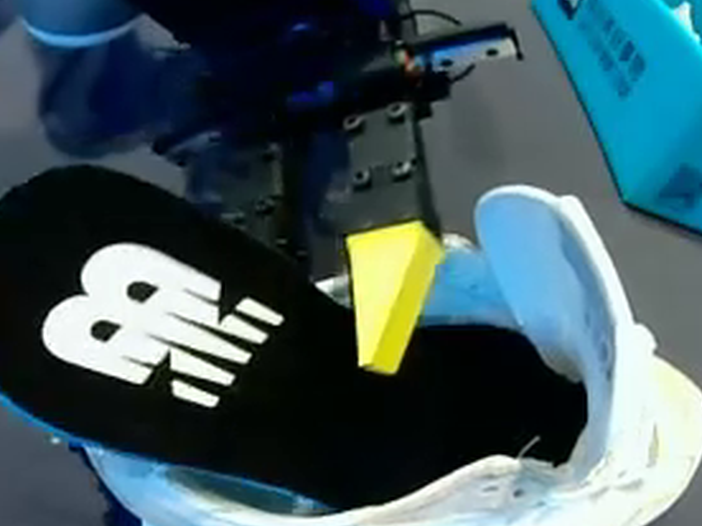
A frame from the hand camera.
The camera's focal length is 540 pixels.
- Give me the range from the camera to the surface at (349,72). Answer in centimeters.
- Around 16.3 centimeters.
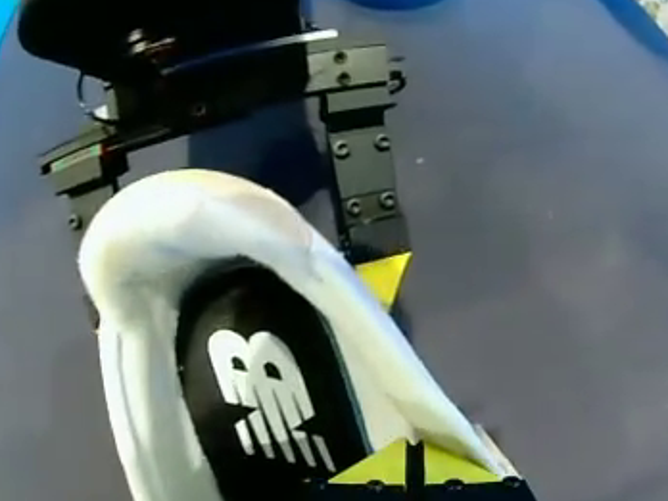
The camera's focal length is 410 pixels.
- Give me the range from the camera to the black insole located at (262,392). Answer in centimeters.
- Around 13.6 centimeters.
